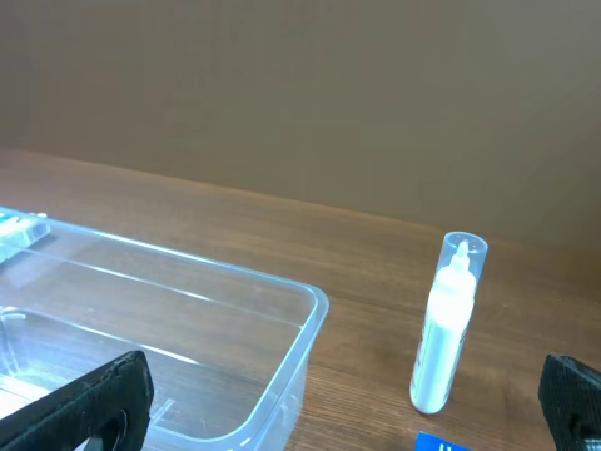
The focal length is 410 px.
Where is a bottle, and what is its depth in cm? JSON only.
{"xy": [462, 258], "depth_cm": 26.9}
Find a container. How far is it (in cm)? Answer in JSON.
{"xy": [98, 295], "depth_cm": 39.0}
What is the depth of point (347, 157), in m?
0.602
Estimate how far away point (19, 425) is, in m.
0.060
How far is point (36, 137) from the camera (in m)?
0.724
